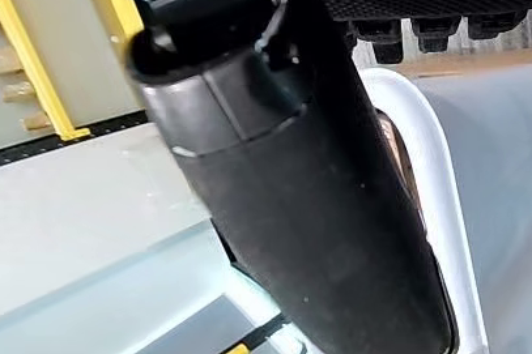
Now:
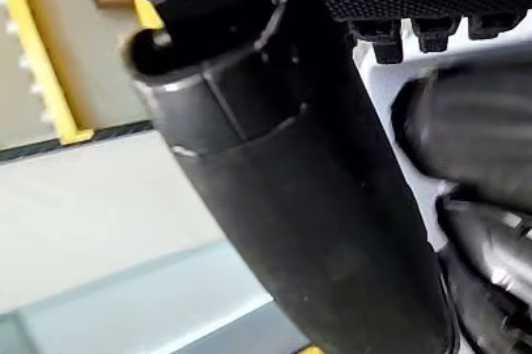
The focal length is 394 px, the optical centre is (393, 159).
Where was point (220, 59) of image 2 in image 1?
on the gripper
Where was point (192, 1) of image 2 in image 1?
on the gripper
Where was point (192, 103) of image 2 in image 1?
on the gripper
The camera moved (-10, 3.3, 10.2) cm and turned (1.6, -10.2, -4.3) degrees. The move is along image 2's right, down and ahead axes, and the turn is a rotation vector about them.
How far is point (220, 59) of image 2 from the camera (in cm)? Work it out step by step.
In image 1: it moves with the camera, so can't triangulate
Depth by eye ≈ 5.4 cm
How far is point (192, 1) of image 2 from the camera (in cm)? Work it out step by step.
In image 1: it moves with the camera, so can't triangulate
Depth by eye ≈ 5.6 cm
